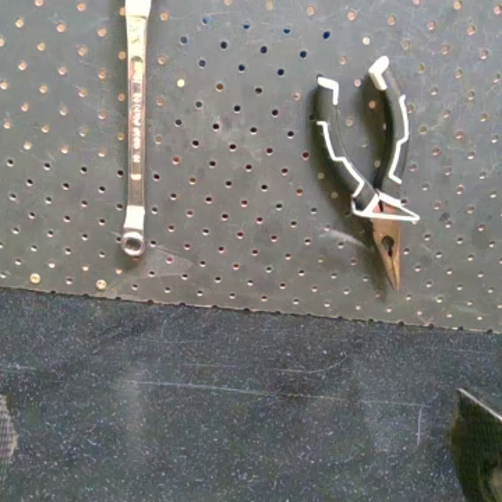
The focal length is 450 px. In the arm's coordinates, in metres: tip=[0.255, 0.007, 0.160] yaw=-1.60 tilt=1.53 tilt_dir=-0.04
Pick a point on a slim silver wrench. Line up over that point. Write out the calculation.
Slim silver wrench: at (137, 43)
Where the gripper would land: below the image
Offset right in the image ~ -0.070 m
Offset up in the image ~ 0.230 m
Image right, in the arm's axes = (cos(yaw), sin(yaw)) = (cos(-1.60), sin(-1.60)) = (-0.029, -1.000)
Image up, in the arm's axes = (-sin(yaw), cos(yaw)) = (1.000, -0.029)
Move = offset right * image right + offset up * image up = -0.070 * (-0.029, -1.000) + 0.230 * (1.000, -0.029) = (0.232, 0.063) m
Target = tip + move = (0.255, 0.007) + (0.232, 0.063) = (0.487, 0.070) m
Distance to move = sqrt(0.232**2 + 0.063**2) = 0.240 m
Lined up already (within 0.02 m)? 0.240 >= 0.02, so no
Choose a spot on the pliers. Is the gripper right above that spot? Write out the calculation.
Pliers: at (378, 207)
Where the gripper would land: below the image
Offset right in the image ~ 0.102 m
Offset up in the image ~ 0.227 m
Image right, in the arm's axes = (cos(yaw), sin(yaw)) = (cos(-1.60), sin(-1.60)) = (-0.029, -1.000)
Image up, in the arm's axes = (-sin(yaw), cos(yaw)) = (1.000, -0.029)
Move = offset right * image right + offset up * image up = 0.102 * (-0.029, -1.000) + 0.227 * (1.000, -0.029) = (0.224, -0.109) m
Target = tip + move = (0.255, 0.007) + (0.224, -0.109) = (0.479, -0.102) m
Distance to move = sqrt(0.224**2 + (-0.109)**2) = 0.249 m
Lined up (within 0.02 m)? 0.249 >= 0.02, so no
